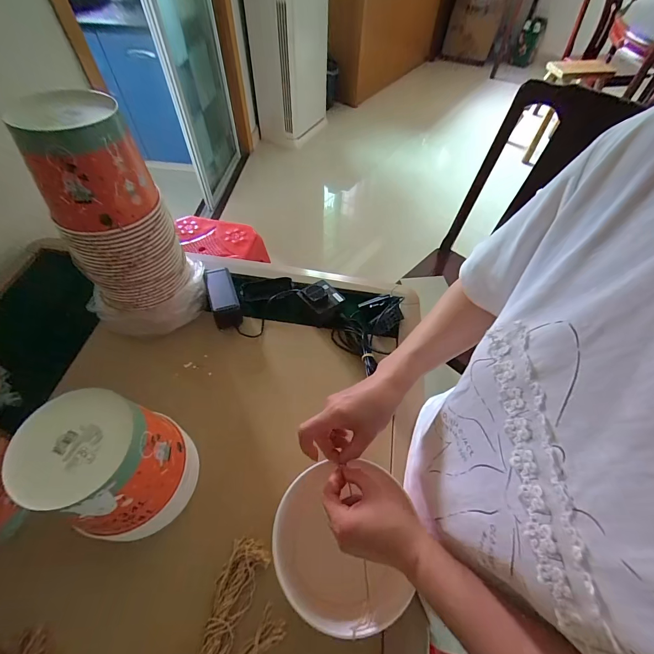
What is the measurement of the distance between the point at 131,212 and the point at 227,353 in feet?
0.924

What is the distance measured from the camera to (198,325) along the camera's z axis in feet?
2.157

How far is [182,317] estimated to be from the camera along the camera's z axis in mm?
663

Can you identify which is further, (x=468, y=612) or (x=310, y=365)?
(x=310, y=365)

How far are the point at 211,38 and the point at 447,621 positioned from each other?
2.863m

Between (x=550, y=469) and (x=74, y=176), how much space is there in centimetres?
60.1

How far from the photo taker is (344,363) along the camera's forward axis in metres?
0.652

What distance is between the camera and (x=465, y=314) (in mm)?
407

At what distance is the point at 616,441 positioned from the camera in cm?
19.8

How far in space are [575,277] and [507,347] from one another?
72 mm

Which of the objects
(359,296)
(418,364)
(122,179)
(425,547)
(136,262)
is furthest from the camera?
(359,296)

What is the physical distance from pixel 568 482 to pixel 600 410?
0.167ft

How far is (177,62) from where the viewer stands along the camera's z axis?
5.955ft

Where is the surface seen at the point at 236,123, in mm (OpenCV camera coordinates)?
(-660, -1478, 2453)

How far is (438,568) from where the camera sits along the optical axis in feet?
1.021

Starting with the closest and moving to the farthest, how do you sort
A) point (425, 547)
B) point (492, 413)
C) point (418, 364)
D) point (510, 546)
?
point (510, 546) < point (492, 413) < point (425, 547) < point (418, 364)

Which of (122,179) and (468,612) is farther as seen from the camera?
(122,179)

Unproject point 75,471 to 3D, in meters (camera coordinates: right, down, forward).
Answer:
(-0.266, 0.153, 0.357)

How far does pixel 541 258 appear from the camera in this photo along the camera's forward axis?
0.941ft

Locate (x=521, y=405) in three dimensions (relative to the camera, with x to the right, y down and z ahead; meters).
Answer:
(0.150, 0.060, 0.260)

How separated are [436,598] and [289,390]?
402 millimetres

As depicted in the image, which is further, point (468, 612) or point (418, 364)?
point (418, 364)

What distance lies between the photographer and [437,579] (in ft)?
1.012
